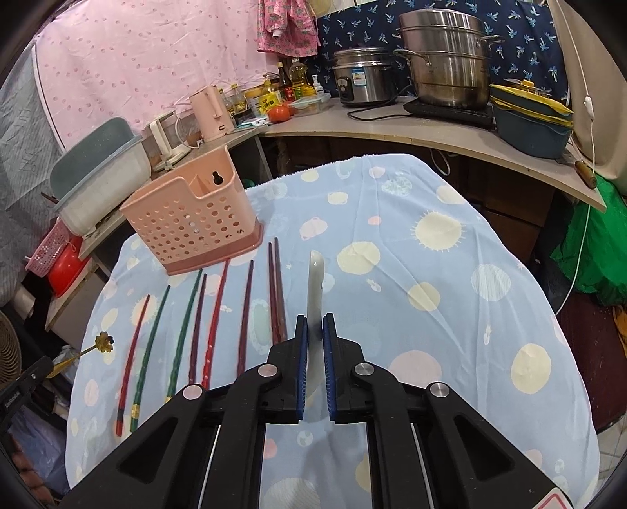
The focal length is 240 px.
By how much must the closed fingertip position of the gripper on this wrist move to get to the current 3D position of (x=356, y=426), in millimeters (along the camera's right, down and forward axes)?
(32, 93, 30)

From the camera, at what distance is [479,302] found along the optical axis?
0.655ft

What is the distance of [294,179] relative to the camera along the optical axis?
17.74 inches

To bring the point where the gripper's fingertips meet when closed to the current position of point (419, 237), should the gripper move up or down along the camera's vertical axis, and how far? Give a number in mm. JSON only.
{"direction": "up", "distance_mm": 68}

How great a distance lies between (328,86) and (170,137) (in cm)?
94.1

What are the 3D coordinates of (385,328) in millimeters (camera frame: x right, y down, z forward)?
(65, 60, 215)

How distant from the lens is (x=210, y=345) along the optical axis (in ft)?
0.805

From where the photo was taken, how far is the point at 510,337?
163 mm

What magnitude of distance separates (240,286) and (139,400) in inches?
8.24

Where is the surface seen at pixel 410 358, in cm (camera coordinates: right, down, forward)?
(8.2, 8.2, 18.8)

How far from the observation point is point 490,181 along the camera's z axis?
49.4 cm

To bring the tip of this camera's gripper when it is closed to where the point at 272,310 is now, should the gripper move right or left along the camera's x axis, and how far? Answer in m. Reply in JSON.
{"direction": "left", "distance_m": 0.048}

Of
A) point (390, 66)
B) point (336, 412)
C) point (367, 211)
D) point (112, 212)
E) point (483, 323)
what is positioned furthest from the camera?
point (390, 66)

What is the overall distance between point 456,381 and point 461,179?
1.910 feet

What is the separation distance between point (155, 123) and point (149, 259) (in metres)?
0.635

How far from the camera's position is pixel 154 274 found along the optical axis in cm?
38.2

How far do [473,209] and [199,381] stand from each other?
0.404m

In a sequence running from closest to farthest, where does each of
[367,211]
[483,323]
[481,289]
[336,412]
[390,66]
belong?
1. [336,412]
2. [483,323]
3. [481,289]
4. [367,211]
5. [390,66]

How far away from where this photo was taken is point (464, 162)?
51.0 cm

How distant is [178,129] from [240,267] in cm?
85.8

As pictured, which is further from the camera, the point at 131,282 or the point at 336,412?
the point at 131,282

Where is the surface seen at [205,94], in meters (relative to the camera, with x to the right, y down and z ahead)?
(-0.450, -0.695, 0.746)

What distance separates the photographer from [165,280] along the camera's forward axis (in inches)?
14.21

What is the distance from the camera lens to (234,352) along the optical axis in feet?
0.774

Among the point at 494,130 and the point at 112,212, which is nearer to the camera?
the point at 494,130

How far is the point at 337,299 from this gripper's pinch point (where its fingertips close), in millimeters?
125

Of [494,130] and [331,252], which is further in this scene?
[494,130]
